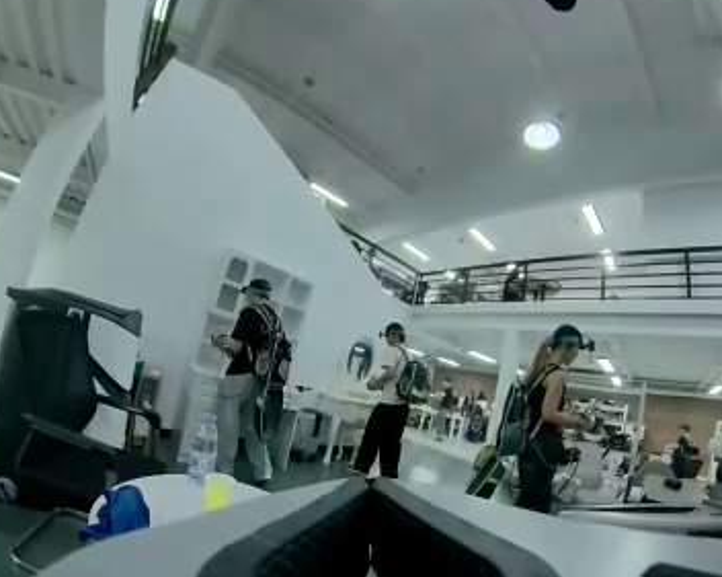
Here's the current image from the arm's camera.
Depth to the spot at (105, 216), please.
Approx. 7.4ft
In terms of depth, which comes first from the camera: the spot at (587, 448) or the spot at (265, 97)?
The spot at (587, 448)
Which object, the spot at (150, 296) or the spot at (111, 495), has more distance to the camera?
The spot at (150, 296)
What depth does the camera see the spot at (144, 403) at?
Approx. 6.0ft
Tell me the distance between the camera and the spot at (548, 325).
Approx. 14.4ft
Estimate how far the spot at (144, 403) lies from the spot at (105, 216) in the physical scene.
Approx. 5.5ft
